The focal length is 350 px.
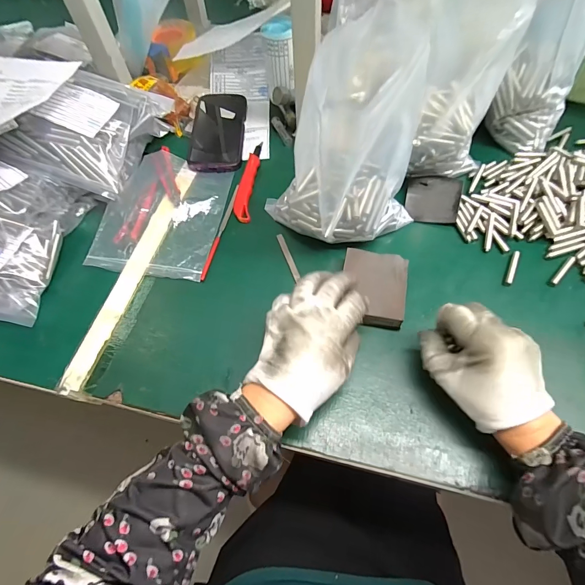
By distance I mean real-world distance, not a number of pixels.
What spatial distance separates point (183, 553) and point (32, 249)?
1.225 feet

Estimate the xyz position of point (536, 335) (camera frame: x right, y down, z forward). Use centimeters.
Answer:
(25.0, 4.4, 35.4)

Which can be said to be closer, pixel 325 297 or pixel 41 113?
pixel 325 297

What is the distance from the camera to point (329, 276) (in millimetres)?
334

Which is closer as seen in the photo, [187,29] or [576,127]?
[576,127]

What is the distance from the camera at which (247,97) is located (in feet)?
1.958

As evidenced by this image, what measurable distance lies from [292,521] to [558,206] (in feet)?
1.790

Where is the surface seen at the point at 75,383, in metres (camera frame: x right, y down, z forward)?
(-0.224, 0.094, 0.358)

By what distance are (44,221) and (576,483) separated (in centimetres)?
58.8

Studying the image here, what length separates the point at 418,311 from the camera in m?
0.375

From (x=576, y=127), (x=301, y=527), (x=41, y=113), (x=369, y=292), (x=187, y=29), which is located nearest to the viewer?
(x=369, y=292)

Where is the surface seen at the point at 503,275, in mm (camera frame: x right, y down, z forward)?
(240, -19, 392)

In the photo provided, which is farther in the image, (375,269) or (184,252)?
(184,252)

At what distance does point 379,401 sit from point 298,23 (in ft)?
1.405

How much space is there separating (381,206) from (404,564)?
452 millimetres

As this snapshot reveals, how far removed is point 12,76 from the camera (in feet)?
1.513

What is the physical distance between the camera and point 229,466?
24.9 cm

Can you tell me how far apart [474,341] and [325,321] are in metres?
0.118

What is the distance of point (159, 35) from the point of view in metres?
0.665

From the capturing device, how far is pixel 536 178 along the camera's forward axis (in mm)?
440

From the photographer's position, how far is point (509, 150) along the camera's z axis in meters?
0.496

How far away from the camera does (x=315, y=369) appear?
11.11 inches

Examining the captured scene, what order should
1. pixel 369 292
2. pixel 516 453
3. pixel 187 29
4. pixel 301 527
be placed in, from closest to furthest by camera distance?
pixel 516 453, pixel 369 292, pixel 301 527, pixel 187 29
